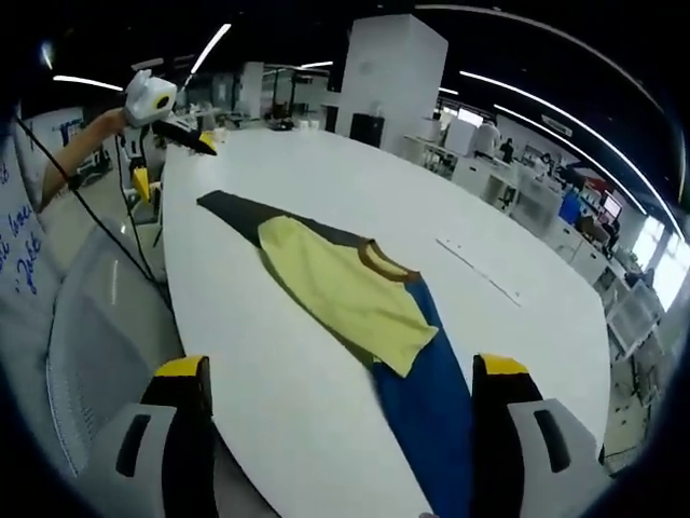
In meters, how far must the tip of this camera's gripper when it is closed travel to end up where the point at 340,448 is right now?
0.160

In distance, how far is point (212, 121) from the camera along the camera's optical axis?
12.723 ft

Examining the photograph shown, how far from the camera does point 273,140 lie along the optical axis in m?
1.132

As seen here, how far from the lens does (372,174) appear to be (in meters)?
0.850

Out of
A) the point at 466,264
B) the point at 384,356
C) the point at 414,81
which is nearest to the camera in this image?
the point at 384,356

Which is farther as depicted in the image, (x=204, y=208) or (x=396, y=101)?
(x=396, y=101)

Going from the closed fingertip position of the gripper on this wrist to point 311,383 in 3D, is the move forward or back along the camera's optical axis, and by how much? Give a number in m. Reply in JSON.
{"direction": "forward", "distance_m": 0.116}

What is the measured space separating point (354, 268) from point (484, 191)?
2.210 metres

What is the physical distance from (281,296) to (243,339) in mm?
94

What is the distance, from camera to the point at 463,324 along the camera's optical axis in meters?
0.345

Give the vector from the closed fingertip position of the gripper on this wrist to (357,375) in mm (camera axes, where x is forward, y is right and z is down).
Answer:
(134, 8, 90)

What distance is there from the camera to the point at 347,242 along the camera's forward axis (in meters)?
0.467

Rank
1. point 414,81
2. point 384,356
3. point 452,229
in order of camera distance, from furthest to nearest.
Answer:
point 414,81 → point 452,229 → point 384,356

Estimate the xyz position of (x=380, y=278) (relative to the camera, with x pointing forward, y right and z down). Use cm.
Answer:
(39.5, 6.7, 3.4)

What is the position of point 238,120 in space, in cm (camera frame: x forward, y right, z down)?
(453.5, -258.6, -349.4)

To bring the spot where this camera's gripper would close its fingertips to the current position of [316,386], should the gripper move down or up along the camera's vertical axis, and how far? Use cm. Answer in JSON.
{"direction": "down", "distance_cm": 9.7}

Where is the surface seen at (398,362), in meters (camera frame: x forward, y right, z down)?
(0.267, 0.073, 0.132)

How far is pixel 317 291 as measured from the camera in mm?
348

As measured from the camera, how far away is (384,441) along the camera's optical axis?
0.638 ft

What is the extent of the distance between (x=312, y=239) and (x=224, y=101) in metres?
6.564

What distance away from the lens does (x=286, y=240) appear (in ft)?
1.393

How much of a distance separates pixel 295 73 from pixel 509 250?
6.664 meters

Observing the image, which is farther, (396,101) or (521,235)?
(396,101)

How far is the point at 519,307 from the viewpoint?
39.2 cm

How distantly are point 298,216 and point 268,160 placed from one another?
47.8 centimetres

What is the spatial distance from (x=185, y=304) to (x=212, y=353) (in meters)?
0.101

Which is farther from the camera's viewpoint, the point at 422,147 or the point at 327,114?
the point at 327,114
